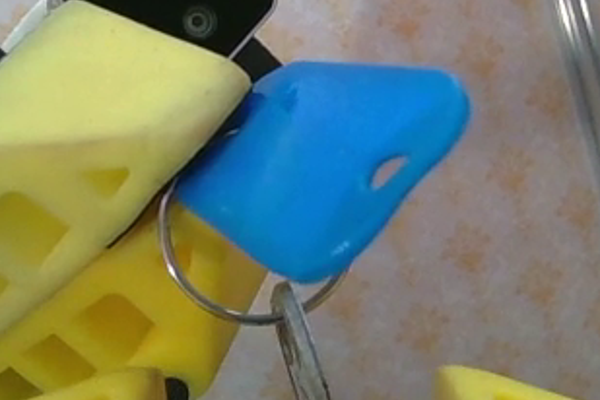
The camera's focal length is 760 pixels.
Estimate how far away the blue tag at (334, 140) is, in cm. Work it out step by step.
True size ≈ 2.2 cm
Endpoints: (245, 251), (394, 67)
Size in the image = √((394 - 245)² + (251 - 67)²) = 237 px
Depth = focal length · true size / size in the image = 760 · 2.2 / 237 = 7.1 cm
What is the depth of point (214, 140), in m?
0.093
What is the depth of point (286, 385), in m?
0.712
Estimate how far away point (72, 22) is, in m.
0.108
